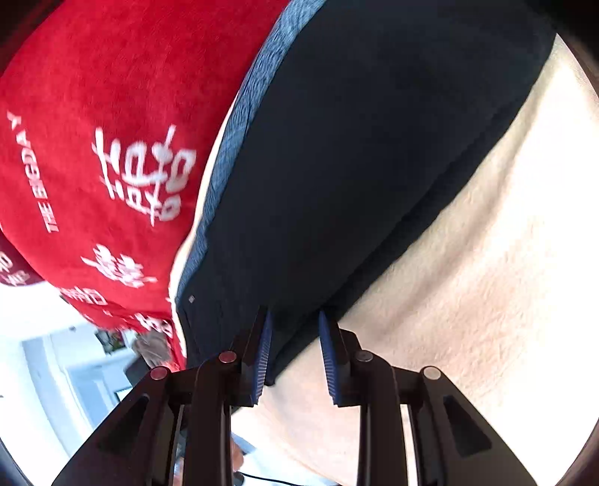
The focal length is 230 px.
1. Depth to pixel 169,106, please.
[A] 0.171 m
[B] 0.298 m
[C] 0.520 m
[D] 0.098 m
A
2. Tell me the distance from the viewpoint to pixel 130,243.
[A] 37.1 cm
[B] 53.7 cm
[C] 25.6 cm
A
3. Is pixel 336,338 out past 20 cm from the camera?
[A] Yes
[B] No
B
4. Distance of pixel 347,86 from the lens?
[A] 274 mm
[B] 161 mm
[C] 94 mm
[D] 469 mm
C
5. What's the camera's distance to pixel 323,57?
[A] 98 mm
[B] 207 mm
A
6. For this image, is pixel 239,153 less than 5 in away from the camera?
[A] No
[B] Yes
A
